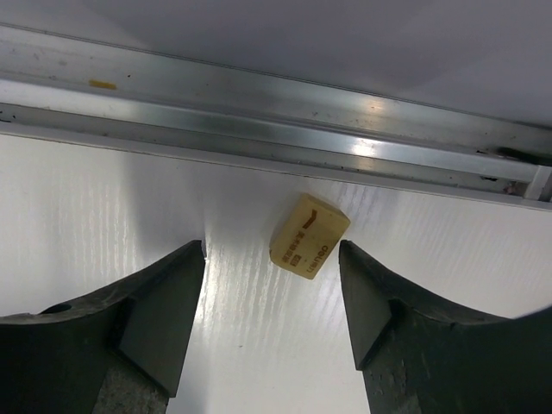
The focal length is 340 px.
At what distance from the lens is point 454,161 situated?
0.570 feet

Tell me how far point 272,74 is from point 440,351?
148 mm

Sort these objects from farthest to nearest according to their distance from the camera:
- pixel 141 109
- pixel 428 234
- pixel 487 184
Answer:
pixel 487 184 > pixel 428 234 > pixel 141 109

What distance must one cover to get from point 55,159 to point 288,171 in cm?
9.0

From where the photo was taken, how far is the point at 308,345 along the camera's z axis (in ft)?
0.59

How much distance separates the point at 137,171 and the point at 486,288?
7.34 inches

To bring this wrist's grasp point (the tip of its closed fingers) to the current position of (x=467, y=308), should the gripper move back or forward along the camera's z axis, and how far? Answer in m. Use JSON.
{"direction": "back", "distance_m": 0.072}

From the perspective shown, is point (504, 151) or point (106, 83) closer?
point (106, 83)

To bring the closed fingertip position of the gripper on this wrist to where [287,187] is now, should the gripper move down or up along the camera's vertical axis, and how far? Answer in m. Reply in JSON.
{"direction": "up", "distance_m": 0.026}

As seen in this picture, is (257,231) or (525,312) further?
(525,312)

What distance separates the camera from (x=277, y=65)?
0.530 ft

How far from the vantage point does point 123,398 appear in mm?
78

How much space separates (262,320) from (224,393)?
53 mm

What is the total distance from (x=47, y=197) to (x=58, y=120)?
32 mm

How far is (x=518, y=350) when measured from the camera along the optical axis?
39 mm

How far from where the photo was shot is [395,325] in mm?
73

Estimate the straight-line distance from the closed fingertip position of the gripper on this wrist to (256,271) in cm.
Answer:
1.7

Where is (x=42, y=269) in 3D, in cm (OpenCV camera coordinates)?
(-10.2, 2.8, 14.2)

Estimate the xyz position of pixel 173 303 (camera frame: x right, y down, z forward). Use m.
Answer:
(-0.035, 0.032, 0.108)

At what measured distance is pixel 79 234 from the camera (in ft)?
0.46

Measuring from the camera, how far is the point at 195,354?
17.1 centimetres

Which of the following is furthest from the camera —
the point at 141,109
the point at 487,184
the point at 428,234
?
the point at 487,184

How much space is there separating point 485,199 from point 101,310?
167 mm

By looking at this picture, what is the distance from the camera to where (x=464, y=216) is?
16.5 cm

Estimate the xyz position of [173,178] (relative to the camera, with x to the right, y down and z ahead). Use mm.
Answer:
(-44, -11, 136)

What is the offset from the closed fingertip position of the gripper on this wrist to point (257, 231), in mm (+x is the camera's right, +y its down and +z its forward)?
(-6, -7, 2)

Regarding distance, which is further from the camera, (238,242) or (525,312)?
(525,312)
